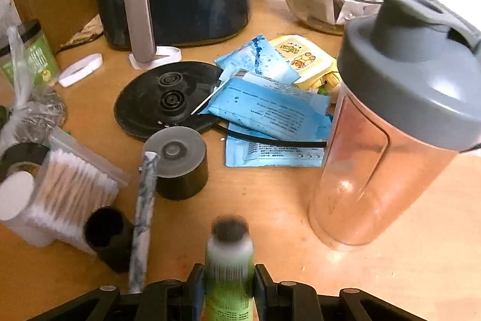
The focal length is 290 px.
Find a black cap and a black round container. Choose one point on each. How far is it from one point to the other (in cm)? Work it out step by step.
Black cap: pixel (230, 230), depth ≈ 12.1 cm
Black round container: pixel (180, 164), depth ≈ 23.0 cm
Offset in the image plane ≈ 6.2 cm
Depth offset = 23.0 - 12.1 = 10.9 cm
Distance = √(offset in the image plane² + depth offset²) = √(6.2² + 10.9²) = 12.5 cm
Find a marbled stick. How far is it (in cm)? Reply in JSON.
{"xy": [144, 218], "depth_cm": 19.7}
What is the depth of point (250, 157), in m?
0.271
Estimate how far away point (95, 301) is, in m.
0.078
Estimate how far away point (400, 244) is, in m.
0.231
